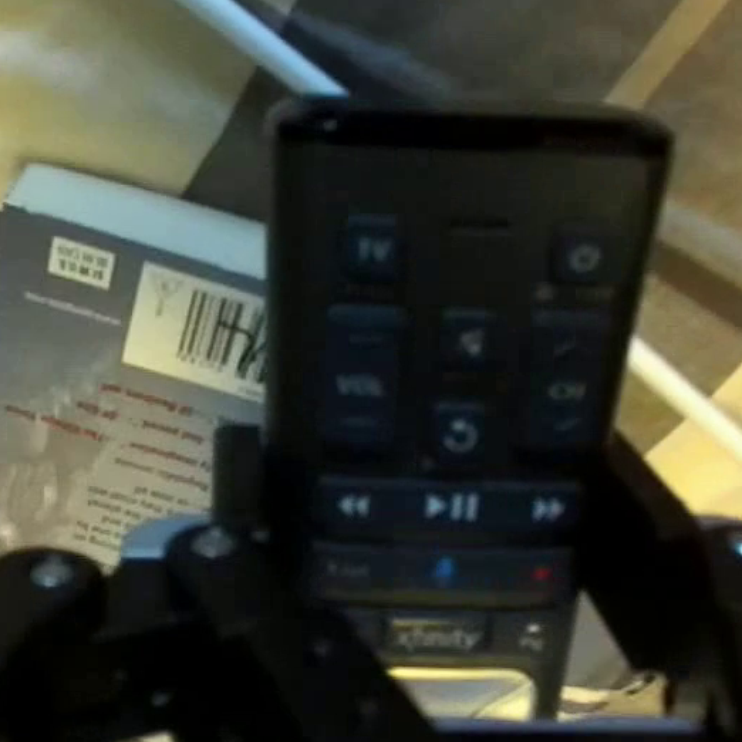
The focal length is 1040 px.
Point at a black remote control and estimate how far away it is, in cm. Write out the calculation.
Pixel: (461, 225)
Edges: (269, 346), (612, 418)
Size in pixels = √((612 - 269)² + (418 - 346)²) = 350 px
True size ≈ 4.8 cm
Depth = focal length · true size / size in pixels = 1040 · 4.8 / 350 = 14.3 cm
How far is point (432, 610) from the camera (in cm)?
15.2
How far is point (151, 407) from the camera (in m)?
0.271
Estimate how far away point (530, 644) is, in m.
0.154
